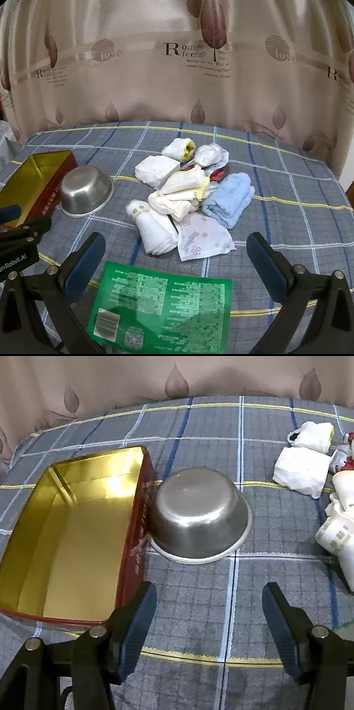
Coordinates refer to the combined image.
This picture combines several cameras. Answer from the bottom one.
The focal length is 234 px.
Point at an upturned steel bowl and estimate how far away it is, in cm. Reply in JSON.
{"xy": [199, 515], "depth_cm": 22.8}
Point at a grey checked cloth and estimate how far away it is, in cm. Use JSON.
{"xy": [212, 424], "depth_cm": 40.1}
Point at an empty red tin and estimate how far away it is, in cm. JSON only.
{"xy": [72, 534], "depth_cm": 27.0}
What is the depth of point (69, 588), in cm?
22.5
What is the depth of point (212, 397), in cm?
44.1
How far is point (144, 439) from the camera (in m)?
0.388
